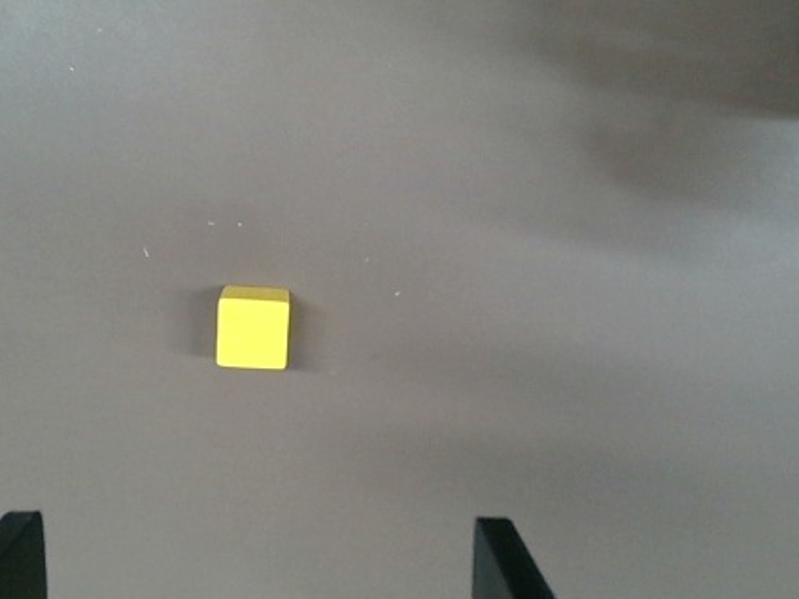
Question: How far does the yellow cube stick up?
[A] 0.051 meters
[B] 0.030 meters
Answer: [A] 0.051 meters

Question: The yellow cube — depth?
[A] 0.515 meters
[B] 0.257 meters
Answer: [A] 0.515 meters

